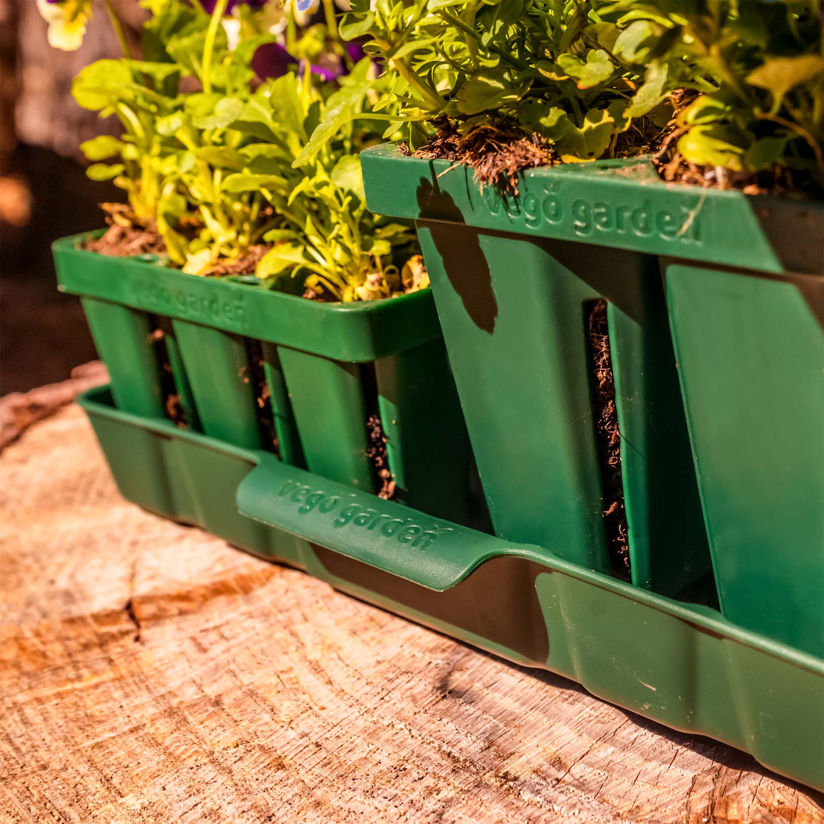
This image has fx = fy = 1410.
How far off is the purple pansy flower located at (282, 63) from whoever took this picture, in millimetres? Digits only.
578

